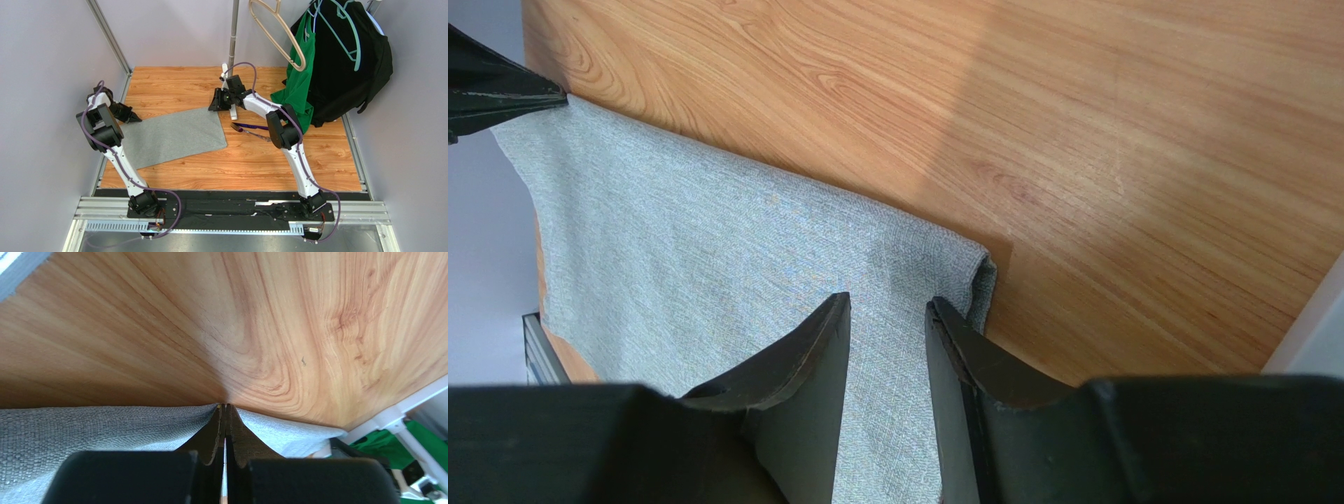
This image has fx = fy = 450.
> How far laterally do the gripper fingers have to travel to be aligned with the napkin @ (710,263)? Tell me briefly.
Looks like 9.4 cm left.
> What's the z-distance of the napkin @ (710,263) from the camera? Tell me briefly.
23.8 cm, roughly.
